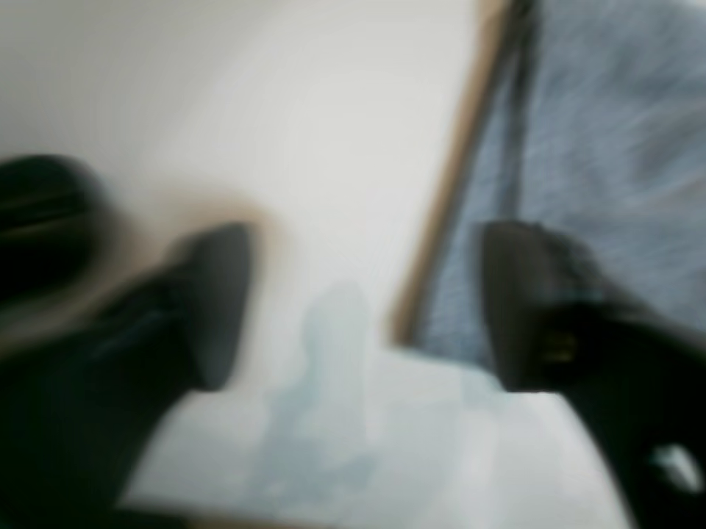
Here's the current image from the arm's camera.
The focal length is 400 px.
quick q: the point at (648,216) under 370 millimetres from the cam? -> yes
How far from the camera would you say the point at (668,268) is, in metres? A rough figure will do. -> 0.20 metres
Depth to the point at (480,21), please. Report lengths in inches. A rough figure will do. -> 8 inches
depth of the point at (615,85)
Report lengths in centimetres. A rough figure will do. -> 20 centimetres
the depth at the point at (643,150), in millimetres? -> 199 millimetres
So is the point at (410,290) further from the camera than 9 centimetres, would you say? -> yes
